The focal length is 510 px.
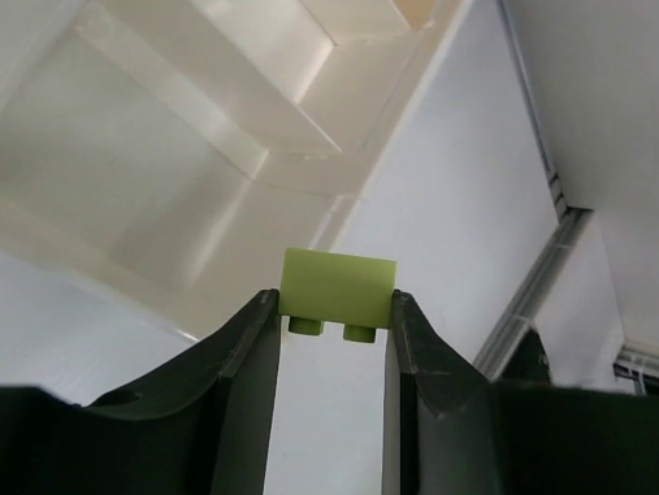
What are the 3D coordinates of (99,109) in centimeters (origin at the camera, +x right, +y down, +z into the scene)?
(-11.1, -6.7, 24.9)

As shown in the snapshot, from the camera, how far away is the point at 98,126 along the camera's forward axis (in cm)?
24.9

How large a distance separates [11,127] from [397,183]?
0.856ft

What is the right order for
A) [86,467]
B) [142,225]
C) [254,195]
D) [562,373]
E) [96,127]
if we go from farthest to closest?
[562,373] → [254,195] → [142,225] → [96,127] → [86,467]

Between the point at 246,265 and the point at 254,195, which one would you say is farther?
the point at 254,195

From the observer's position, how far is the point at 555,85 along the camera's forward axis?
543 mm

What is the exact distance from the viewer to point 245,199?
30.5cm

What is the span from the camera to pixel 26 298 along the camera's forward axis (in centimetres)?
24.1

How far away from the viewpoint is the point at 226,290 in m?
0.273

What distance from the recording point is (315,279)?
0.138m

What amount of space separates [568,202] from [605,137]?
0.117m

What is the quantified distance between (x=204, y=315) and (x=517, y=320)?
0.402m

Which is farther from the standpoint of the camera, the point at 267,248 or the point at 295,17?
the point at 295,17

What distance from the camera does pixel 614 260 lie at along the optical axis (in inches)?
26.63

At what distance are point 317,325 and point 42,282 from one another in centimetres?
17.5

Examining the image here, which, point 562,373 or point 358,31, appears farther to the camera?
point 562,373

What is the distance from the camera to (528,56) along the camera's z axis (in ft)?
1.733

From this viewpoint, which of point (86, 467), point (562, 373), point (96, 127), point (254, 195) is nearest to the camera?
point (86, 467)

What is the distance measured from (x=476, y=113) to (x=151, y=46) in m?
0.301

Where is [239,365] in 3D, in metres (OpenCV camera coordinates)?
(-0.016, 0.021, 0.090)

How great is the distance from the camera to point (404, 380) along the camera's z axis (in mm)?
84

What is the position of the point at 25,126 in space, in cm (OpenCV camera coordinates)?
(-13.6, -5.4, 22.9)

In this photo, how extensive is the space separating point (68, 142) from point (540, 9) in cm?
45.7
